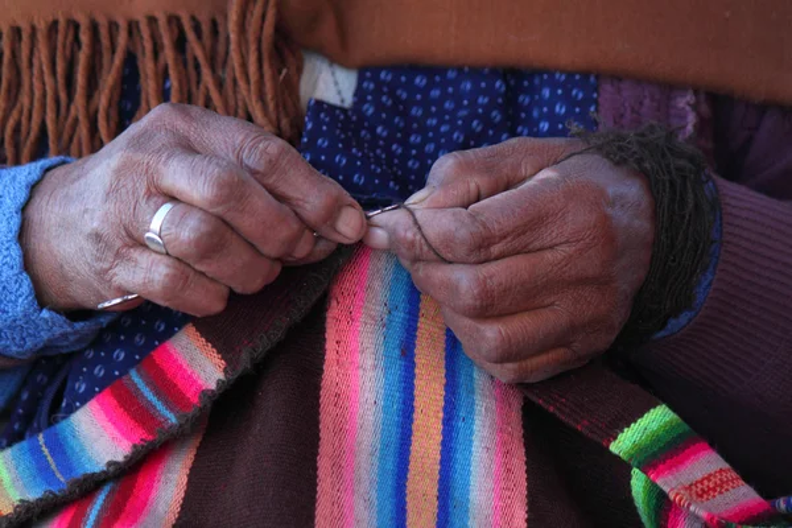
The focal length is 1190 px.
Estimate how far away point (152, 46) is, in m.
0.594
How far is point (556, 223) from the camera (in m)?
0.514
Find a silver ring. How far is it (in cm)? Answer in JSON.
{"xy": [156, 229], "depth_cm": 49.2}
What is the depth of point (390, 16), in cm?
61.3
